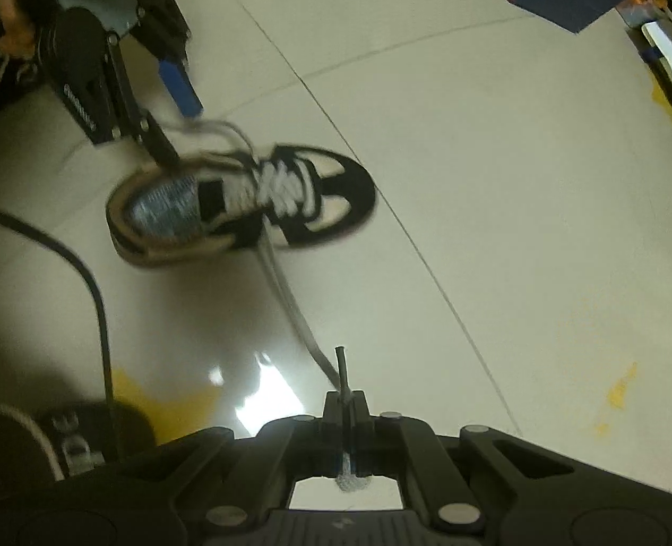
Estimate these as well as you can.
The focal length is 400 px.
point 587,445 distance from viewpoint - 459 mm.
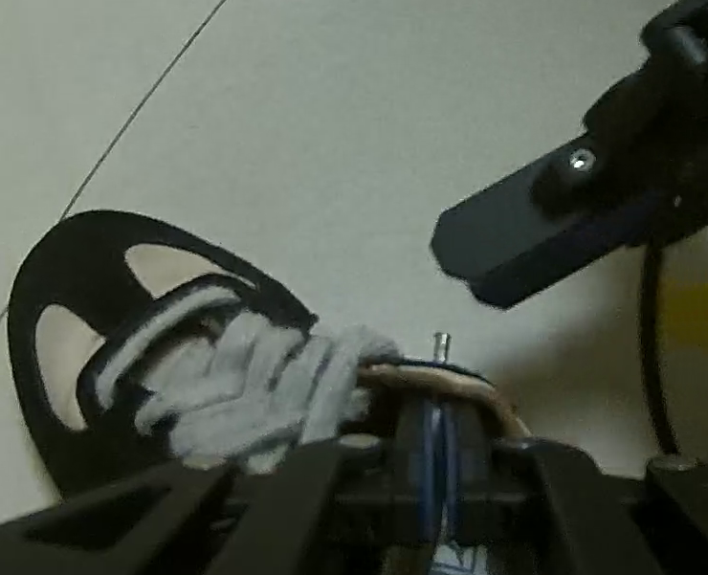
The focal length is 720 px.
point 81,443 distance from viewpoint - 191 mm.
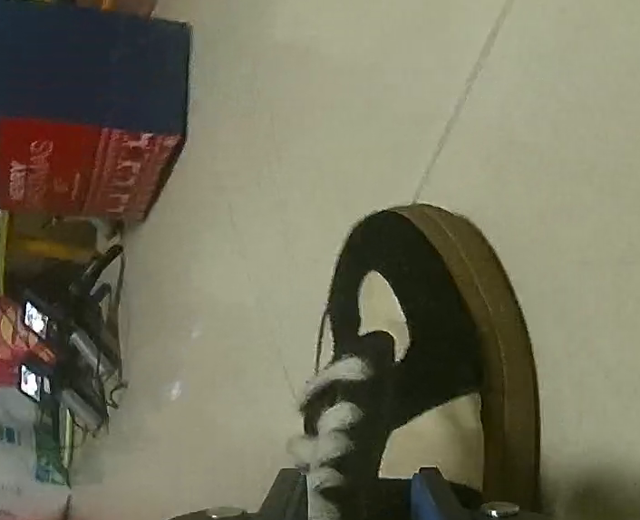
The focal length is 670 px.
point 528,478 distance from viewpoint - 222 mm.
